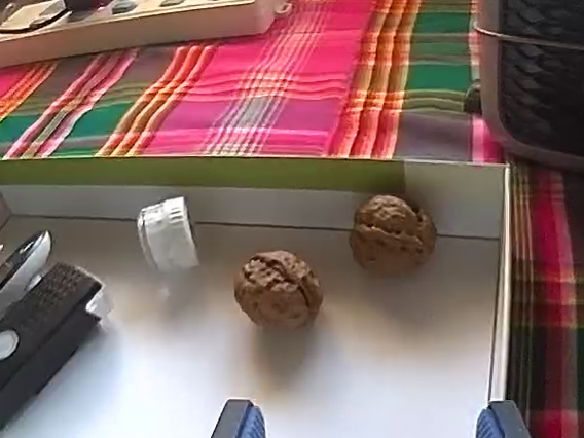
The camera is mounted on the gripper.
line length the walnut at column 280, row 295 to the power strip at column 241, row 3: 27 cm.
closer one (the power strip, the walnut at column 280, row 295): The walnut.
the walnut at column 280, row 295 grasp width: 3 cm.
